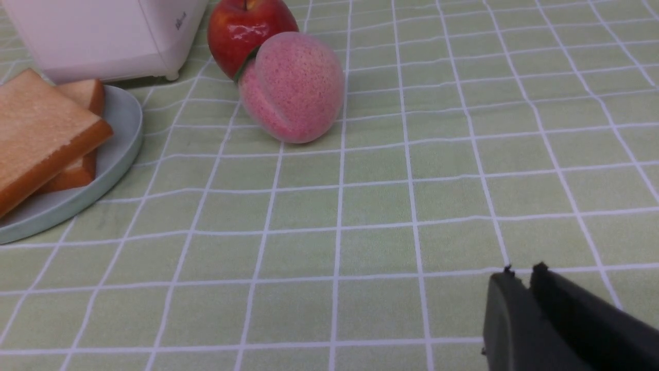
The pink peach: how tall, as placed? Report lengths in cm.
7.4 cm
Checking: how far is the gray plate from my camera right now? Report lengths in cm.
32.4 cm
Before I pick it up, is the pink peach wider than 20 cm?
no
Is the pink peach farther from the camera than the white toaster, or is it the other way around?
the white toaster
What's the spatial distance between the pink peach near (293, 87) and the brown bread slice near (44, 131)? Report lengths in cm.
19.8 cm
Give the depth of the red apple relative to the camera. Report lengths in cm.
39.1 cm
